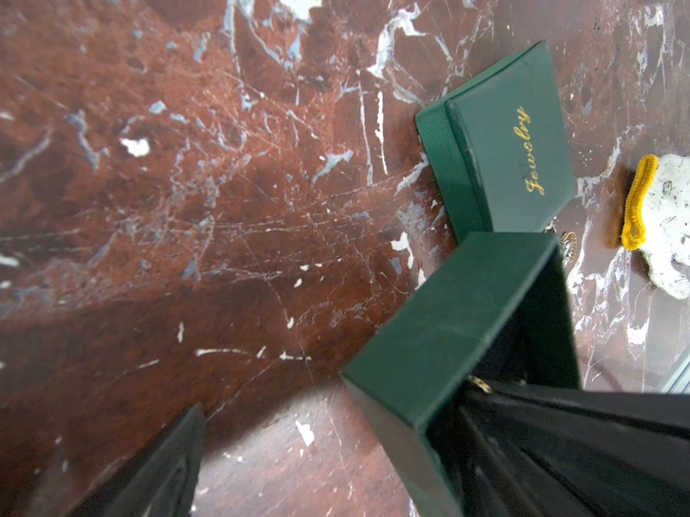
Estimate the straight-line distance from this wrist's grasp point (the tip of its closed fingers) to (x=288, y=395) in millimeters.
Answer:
25

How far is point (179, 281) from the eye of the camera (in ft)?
0.29

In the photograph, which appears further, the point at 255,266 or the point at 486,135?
the point at 486,135

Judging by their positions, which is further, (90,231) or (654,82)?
(654,82)

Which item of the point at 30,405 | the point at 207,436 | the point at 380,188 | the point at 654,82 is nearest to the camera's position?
the point at 30,405

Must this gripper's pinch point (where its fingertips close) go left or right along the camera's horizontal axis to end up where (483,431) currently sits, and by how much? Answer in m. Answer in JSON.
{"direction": "right", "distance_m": 0.043}

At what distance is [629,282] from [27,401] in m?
0.43

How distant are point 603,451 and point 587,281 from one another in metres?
0.23

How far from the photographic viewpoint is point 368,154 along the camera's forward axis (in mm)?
126

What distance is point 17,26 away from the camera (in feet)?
0.22

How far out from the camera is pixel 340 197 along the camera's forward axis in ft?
0.39

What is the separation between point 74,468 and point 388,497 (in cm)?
13.2

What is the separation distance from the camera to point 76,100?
0.243ft

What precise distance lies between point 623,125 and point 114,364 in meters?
0.39

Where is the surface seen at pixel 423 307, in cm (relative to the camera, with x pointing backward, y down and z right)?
(-10.1, 1.6, 2.6)

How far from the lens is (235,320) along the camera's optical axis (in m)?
0.10

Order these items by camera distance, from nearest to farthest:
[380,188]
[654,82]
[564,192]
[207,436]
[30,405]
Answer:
[30,405] < [207,436] < [380,188] < [564,192] < [654,82]

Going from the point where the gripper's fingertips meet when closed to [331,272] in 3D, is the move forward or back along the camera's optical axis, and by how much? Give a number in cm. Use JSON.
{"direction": "forward", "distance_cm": 2.5}

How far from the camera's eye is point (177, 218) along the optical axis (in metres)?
0.09

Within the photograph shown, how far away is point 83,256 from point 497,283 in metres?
0.12

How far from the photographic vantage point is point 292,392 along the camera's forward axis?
0.11m

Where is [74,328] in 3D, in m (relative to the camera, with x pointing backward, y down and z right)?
(-0.077, 0.018, -0.076)

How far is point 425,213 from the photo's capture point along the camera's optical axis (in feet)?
0.48

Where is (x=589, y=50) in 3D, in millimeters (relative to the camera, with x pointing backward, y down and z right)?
(-225, -145, 181)

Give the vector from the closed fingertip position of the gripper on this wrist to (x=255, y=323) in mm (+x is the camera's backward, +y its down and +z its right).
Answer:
(-9, -28, -27)

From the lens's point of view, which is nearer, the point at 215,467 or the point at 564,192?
the point at 215,467

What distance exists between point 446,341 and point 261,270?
6.5cm
